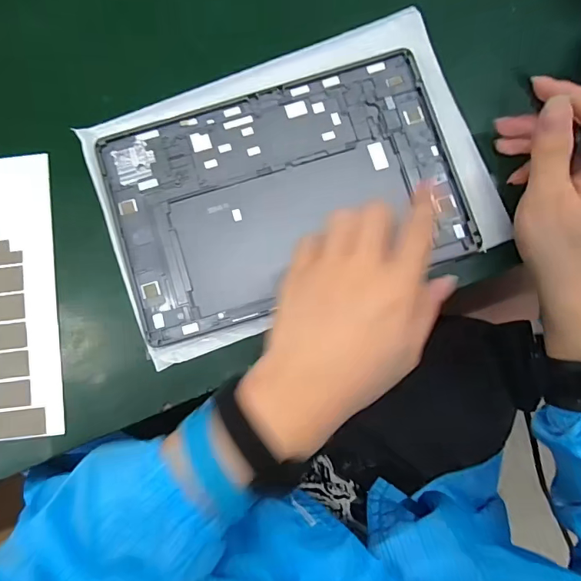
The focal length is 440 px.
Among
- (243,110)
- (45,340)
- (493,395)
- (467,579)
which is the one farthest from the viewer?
(493,395)

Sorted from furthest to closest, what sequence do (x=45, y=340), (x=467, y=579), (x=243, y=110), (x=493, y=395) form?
(x=493, y=395), (x=243, y=110), (x=45, y=340), (x=467, y=579)

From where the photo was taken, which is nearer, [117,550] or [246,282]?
[117,550]

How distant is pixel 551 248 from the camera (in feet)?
0.998

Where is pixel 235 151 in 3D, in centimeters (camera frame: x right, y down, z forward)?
(-4.4, -10.8, 34.1)

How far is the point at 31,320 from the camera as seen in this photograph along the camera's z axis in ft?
1.023

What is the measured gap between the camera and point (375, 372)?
0.821ft

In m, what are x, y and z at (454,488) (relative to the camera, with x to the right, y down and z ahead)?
(0.154, 0.190, 0.440)

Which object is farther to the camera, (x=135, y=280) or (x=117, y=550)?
(x=135, y=280)

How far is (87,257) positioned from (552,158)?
32.0 centimetres

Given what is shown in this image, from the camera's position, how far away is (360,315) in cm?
24.7

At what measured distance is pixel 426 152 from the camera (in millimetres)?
353

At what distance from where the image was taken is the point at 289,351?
247mm

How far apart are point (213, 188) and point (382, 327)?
171mm

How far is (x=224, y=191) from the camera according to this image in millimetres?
335

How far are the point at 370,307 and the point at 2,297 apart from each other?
0.273m

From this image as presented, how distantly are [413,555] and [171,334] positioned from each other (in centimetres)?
20.0

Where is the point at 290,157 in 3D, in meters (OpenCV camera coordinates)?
(-0.002, -0.103, 0.342)

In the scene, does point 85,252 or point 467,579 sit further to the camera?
point 85,252

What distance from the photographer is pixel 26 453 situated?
0.303 m

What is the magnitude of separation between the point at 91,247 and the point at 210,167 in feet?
0.361

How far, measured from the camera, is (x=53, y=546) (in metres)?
0.225

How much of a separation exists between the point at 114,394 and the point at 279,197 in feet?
0.638
